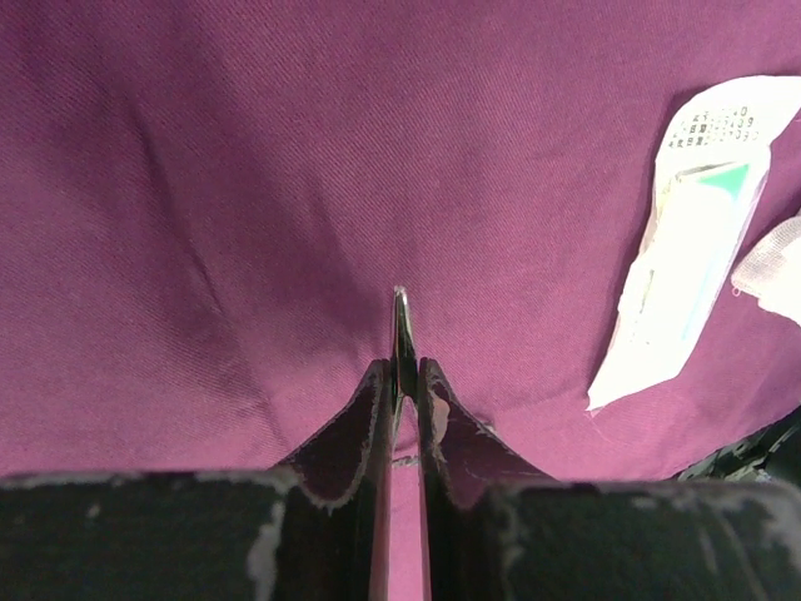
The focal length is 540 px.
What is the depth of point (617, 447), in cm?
27.0
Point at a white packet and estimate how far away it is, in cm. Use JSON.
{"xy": [714, 153], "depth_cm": 16.5}
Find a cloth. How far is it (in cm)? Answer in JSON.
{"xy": [175, 172], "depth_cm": 10.2}
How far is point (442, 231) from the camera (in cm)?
14.0
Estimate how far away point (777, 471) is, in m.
0.343
